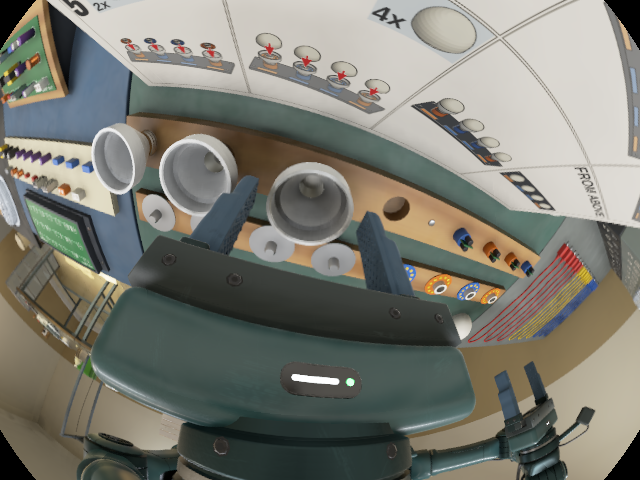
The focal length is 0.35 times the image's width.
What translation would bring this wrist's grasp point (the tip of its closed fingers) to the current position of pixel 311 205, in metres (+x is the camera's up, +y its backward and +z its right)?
(0.004, -0.026, 0.000)

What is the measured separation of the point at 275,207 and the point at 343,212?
0.161ft

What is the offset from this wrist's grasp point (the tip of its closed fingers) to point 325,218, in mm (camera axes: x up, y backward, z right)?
(-7, -17, 11)

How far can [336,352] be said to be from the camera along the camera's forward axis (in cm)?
5.0

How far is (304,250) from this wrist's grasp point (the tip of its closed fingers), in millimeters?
97

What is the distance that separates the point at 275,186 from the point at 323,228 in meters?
0.053

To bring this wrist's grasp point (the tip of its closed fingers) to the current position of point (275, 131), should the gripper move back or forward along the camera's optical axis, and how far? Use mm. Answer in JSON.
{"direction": "forward", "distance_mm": 24}

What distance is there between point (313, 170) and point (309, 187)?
0.220 ft

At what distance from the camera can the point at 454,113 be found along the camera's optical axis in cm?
9.7

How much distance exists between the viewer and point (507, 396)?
174mm

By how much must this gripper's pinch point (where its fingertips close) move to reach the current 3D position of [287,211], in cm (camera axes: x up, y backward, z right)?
(-0.2, -1.3, -1.8)

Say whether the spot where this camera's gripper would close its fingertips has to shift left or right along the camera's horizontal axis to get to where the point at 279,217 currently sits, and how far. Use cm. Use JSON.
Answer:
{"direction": "left", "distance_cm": 2.3}

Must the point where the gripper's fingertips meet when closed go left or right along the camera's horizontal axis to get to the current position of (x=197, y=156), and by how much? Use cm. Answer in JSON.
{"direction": "left", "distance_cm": 8.8}

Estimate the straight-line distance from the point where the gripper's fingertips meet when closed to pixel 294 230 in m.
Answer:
0.025

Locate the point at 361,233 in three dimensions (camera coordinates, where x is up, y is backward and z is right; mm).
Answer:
(4, -149, 28)

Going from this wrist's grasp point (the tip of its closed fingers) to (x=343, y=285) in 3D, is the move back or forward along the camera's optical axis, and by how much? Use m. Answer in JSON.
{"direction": "back", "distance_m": 0.081}

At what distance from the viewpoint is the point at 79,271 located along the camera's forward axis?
1615 mm

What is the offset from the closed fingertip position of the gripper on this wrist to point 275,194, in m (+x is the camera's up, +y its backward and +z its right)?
(0.009, -0.001, -0.025)

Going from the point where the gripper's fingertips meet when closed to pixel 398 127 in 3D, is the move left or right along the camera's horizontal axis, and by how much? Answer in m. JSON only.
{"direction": "right", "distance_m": 0.064}

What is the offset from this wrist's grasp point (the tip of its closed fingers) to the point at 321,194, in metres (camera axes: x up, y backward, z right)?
(0.013, -0.027, 0.008)
